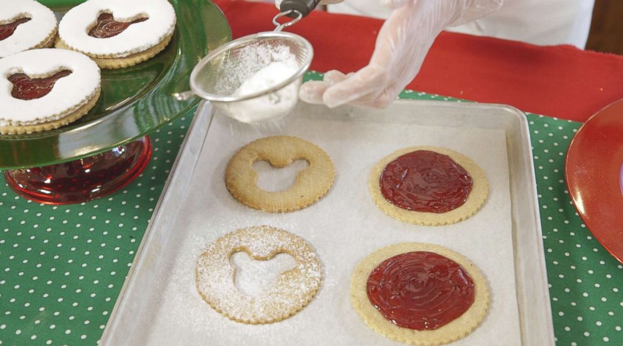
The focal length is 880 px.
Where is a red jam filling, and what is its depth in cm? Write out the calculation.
Position in the image: (421, 290)
Endpoints: (367, 286), (473, 294)
Apparent span = √((473 - 367)² + (294 - 286)²) = 106 px
True span ≈ 8.2 cm
Distance from the camera = focal length · true span / apparent span = 880 · 8.2 / 106 = 68.1 cm
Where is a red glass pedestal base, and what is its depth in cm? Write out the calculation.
Position in the image: (82, 176)
Endpoints: (13, 190), (149, 158)
Apparent span = √((149 - 13)² + (190 - 158)²) = 140 px
True span ≈ 11.9 cm
Distance from the camera = focal length · true span / apparent span = 880 · 11.9 / 140 = 74.8 cm
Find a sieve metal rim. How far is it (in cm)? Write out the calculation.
Position in the image: (246, 41)
Endpoints: (191, 84), (311, 46)
Apparent span = √((311 - 191)² + (84 - 46)²) = 126 px
True span ≈ 9.6 cm
Distance from the camera = focal length · true span / apparent span = 880 · 9.6 / 126 = 67.0 cm
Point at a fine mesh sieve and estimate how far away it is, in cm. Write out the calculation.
Position in the image: (247, 66)
Endpoints: (179, 98), (312, 49)
Apparent span = √((312 - 179)² + (98 - 49)²) = 142 px
True span ≈ 10.9 cm
Distance from the camera = focal length · true span / apparent span = 880 · 10.9 / 142 = 67.5 cm
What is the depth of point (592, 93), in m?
0.82
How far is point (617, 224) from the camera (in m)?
0.68
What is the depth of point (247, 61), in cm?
69.3
